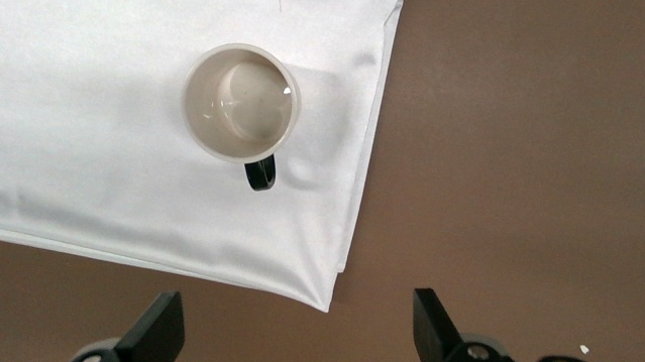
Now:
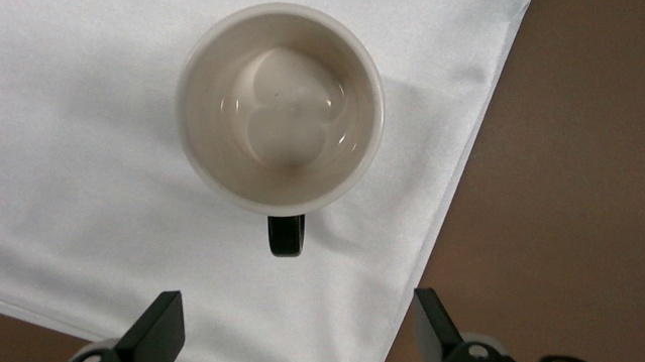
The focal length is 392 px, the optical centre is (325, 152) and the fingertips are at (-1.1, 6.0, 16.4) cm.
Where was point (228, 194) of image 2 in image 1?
[222, 156]
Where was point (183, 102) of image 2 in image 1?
[186, 107]
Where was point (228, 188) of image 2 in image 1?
[222, 153]
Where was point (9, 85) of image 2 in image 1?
[78, 114]
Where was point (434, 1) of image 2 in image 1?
[336, 15]
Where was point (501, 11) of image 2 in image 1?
[377, 16]
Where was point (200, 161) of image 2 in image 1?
[203, 142]
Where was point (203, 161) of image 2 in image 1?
[205, 141]
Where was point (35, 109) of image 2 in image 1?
[97, 127]
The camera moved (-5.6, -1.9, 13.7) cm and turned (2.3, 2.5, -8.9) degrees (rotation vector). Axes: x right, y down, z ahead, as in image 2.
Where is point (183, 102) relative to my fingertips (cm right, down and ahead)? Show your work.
Match in image 1: (186, 107)
Lens distortion: small
Without the rotation = (186, 107) rotated by (-2.3, -2.5, 8.9) degrees = (175, 100)
Disparity in x = 175 - 183 = -8 px, too small to triangulate
Estimated depth: about 19.3 cm
Right of the camera = (x - centre x) * depth / focal length = (183 - 325) * 19.3 / 392 = -7.0 cm
Down from the camera = (y - centre y) * depth / focal length = (102 - 152) * 19.3 / 392 = -2.5 cm
Offset = (right, down, depth) - fingertips = (-7.0, -2.5, 19.3) - (-1.1, 6.0, 16.4) = (-5.9, -8.5, 2.9) cm
Would closing now pinch that exact spot? no
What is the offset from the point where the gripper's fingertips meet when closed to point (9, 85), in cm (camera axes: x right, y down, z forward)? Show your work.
Match in image 1: (78, 114)
Lens distortion: small
Without the rotation = (78, 114) rotated by (-2.3, -2.5, 8.9) degrees = (63, 89)
Disparity in x = 63 - 9 = 54 px
Pixels from centre = 63 - 325 = -262 px
Depth = (focal length * move right - pixels from centre * move ahead) / disparity = (392 * (-5.6) - (-262) * 13.7) / 54 = (-2195.2 - (-3589.4)) / 54 = 1394.2 / 54 = 25.8 cm
Right of the camera: about -21.1 cm
Down from the camera: about -4.5 cm
Offset = (right, down, depth) - fingertips = (-21.1, -4.5, 25.8) - (-1.1, 6.0, 16.4) = (-20.0, -10.5, 9.4) cm
Would closing now pinch that exact spot? no
